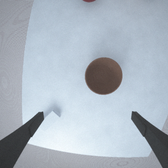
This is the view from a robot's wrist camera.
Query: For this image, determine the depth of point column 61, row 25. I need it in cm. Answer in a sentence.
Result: From where the picture was taken, point column 61, row 25 is about 39.7 cm away.
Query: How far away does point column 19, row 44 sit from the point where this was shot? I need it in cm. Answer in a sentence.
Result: The camera is separated from point column 19, row 44 by 109.1 cm.
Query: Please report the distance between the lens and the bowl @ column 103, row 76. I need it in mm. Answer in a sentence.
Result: In camera coordinates, the bowl @ column 103, row 76 has a depth of 430 mm.
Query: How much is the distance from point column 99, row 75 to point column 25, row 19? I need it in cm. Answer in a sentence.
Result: The vector from point column 99, row 75 to point column 25, row 19 has a length of 104.4 cm.
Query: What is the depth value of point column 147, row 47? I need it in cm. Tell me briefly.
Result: Point column 147, row 47 is at a depth of 40.6 cm.
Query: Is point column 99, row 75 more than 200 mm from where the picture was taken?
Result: yep
